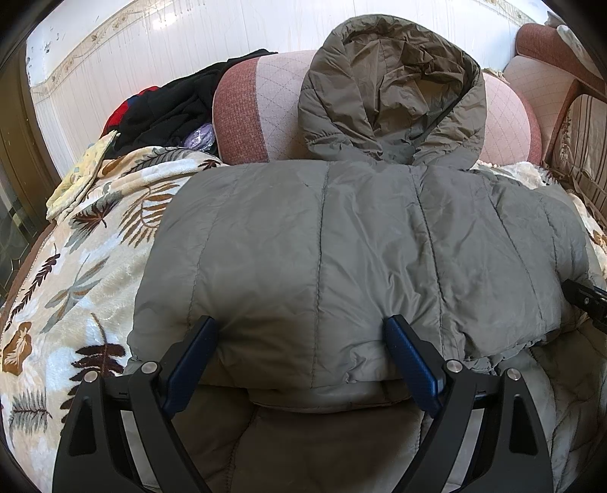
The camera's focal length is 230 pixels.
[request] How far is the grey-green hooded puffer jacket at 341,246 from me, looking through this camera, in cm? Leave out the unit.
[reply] 12.0
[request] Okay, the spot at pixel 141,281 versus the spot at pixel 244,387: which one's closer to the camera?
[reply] spot at pixel 244,387
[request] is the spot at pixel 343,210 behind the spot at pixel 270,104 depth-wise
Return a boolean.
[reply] False
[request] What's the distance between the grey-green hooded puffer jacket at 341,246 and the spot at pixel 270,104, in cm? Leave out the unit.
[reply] 32.6
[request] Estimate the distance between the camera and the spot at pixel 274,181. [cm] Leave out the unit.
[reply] 16.3
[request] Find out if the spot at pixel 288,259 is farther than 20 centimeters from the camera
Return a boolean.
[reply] False
